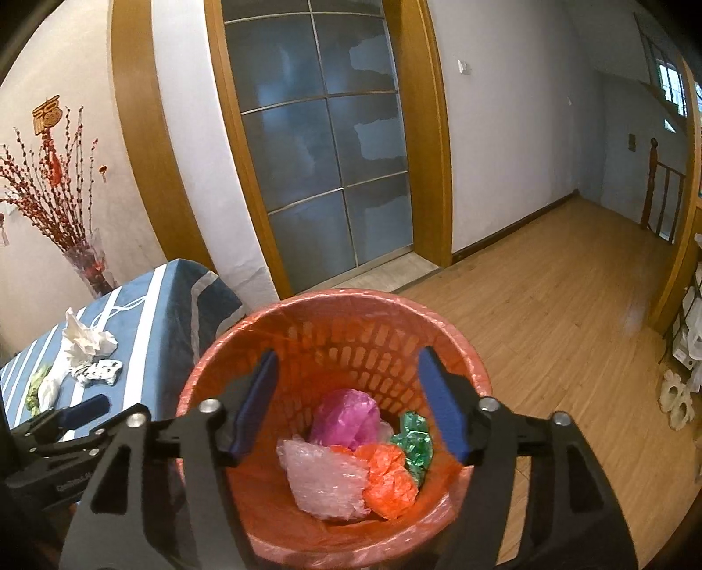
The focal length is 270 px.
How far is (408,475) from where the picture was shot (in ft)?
0.873

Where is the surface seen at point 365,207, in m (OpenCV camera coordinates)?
(0.089, -0.451, 1.485)

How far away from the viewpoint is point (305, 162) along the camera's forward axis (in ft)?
3.962

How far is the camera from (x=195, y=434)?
0.188ft

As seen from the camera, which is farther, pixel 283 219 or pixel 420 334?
pixel 283 219

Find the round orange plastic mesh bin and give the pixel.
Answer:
(325, 347)

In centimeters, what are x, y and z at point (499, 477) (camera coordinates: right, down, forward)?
(3.5, 4.5, 4.4)

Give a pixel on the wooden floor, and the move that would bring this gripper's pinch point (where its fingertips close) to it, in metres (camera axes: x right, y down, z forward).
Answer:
(549, 316), offset (1.029, 0.117, 0.978)

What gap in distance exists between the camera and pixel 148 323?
1.007 feet

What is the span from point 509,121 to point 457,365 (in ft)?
6.285

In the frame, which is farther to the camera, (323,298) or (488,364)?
(488,364)

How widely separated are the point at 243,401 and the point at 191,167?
3.081 ft

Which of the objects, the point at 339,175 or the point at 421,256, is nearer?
the point at 339,175

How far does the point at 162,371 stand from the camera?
23.6 cm

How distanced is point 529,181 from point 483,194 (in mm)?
719

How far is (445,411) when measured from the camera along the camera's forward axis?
0.256 ft

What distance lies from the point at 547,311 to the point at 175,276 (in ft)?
5.062

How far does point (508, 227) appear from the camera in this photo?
181.1 centimetres

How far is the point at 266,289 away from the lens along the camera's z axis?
1091mm
